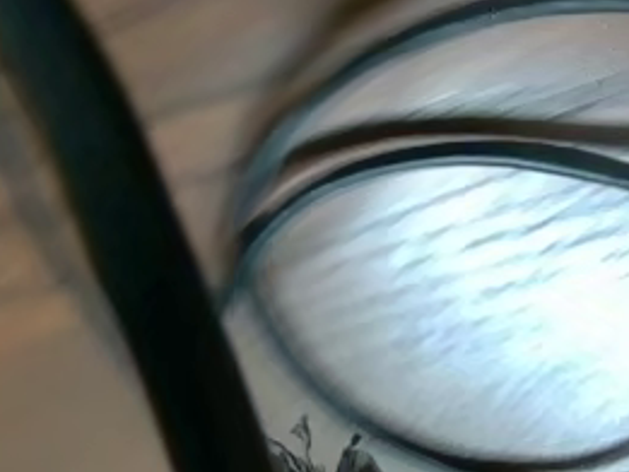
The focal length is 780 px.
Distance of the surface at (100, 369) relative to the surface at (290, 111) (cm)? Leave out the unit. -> 8.0
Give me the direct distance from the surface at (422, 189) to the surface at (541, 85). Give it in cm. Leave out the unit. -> 2.7
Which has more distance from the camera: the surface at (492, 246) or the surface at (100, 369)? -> surface at (100, 369)
